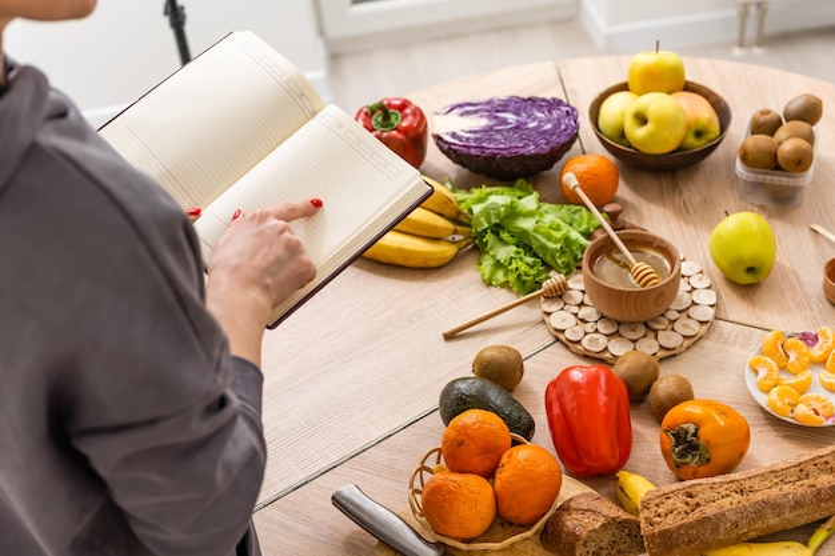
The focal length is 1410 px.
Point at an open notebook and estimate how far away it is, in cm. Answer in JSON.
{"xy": [267, 154], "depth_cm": 141.9}
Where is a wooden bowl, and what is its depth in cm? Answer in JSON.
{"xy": [671, 156], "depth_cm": 168.8}
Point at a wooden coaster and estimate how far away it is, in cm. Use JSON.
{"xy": [632, 335], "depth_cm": 147.3}
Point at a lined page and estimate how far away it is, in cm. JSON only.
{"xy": [331, 180], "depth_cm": 139.4}
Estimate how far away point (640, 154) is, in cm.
169.9
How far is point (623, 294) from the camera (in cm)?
145.0
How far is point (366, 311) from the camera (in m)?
1.56
